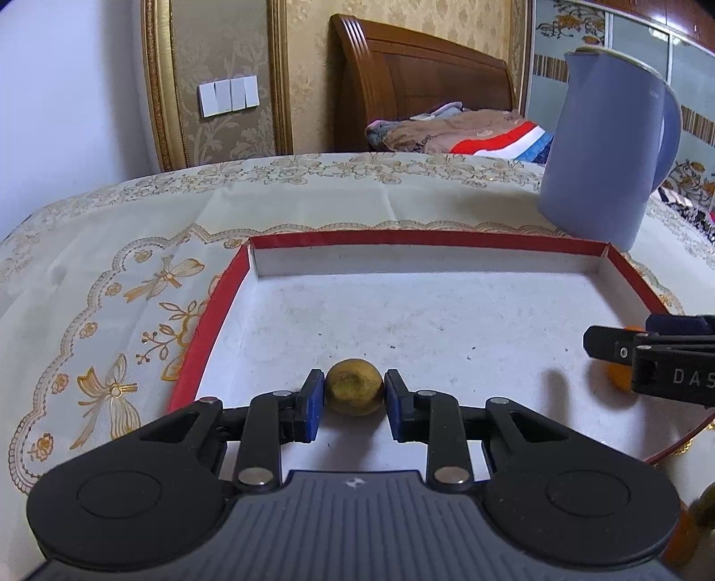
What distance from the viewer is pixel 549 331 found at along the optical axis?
0.663ft

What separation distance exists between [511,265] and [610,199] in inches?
7.04

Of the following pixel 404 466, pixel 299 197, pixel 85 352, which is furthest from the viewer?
pixel 299 197

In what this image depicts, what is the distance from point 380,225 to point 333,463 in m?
0.229

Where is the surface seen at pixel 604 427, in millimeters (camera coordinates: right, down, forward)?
(146, 76, 144)

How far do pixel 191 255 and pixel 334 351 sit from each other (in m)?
0.168

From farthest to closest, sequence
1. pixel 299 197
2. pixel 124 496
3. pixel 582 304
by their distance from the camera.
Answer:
pixel 299 197, pixel 582 304, pixel 124 496

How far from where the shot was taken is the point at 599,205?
0.288 metres

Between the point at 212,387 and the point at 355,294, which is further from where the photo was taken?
the point at 355,294

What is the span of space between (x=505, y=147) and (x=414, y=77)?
1.507 feet

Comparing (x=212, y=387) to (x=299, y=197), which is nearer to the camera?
(x=212, y=387)

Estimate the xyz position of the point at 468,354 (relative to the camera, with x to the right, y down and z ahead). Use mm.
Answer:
(68, 34, 191)

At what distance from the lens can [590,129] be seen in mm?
260

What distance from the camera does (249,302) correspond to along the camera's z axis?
0.220 meters

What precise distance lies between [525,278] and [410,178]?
0.760 ft

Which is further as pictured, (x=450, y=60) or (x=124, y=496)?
(x=450, y=60)

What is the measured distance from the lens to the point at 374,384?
0.460 feet

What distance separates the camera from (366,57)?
90.7 cm

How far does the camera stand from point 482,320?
21.2cm

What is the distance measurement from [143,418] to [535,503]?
185 mm

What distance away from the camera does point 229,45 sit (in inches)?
24.56

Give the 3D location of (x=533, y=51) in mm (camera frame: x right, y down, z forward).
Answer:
(1808, -2479, 2311)

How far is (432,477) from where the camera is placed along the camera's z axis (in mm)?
61
